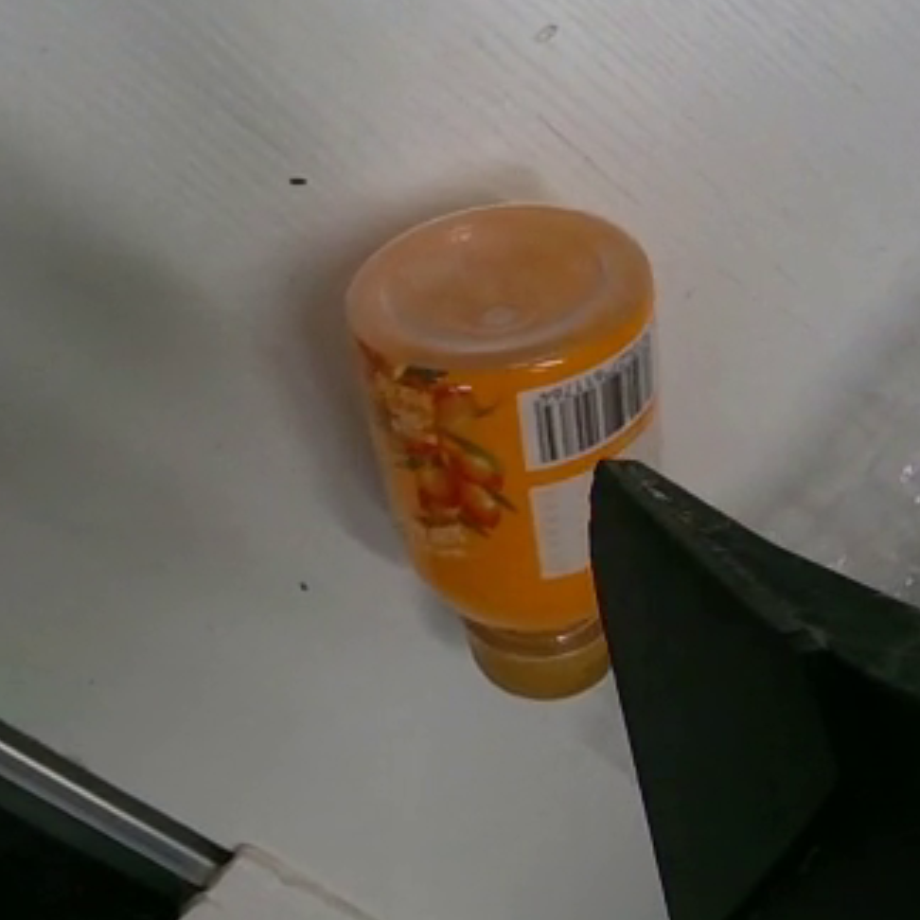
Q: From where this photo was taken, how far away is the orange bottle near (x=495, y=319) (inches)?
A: About 8.6 inches.
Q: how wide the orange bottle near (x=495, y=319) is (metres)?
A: About 0.055 metres.
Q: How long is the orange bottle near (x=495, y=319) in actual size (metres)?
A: About 0.118 metres.
